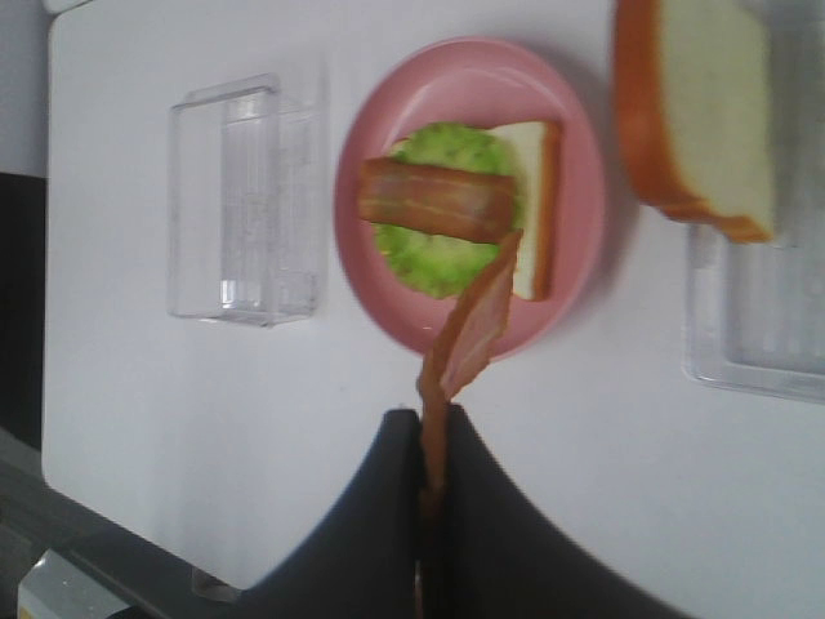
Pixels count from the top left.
the bacon @ (x=428, y=199) depth from viewpoint ... 16.2 inches
object width the bacon @ (x=428, y=199) ... 1.7 inches
the bacon @ (x=428, y=199)–the plate @ (x=473, y=80) distance ... 3.4 inches
the plate distance from viewpoint ... 16.8 inches
